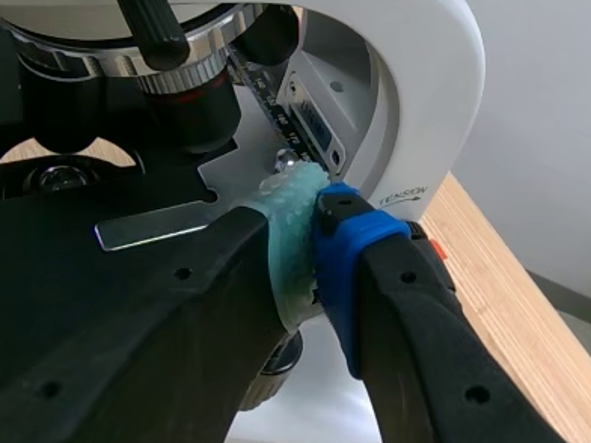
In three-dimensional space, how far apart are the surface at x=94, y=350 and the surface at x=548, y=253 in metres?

approximately 1.411 m

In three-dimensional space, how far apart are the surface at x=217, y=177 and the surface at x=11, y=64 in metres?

approximately 0.077 m

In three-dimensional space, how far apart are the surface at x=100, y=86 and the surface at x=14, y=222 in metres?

approximately 0.044 m

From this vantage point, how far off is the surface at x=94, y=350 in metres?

approximately 0.076 m

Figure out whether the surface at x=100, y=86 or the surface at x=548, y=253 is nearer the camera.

the surface at x=100, y=86

